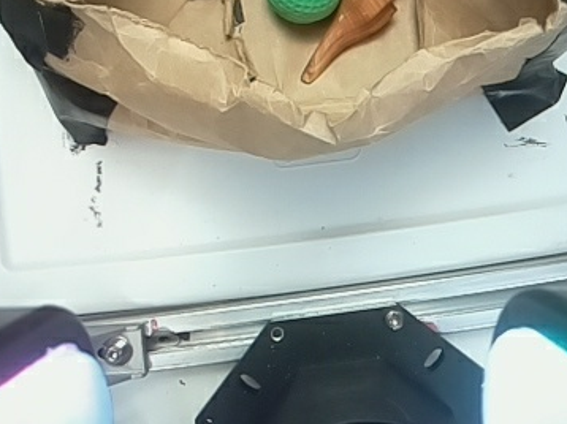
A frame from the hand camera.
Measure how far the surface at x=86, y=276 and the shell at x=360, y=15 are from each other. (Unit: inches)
I'd say 7.8 in.
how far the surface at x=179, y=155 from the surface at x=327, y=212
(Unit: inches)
Approximately 3.3 in.
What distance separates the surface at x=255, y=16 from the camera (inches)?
Looks like 10.8 in.
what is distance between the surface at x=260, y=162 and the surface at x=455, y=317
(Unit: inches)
Straight line: 5.1 in.
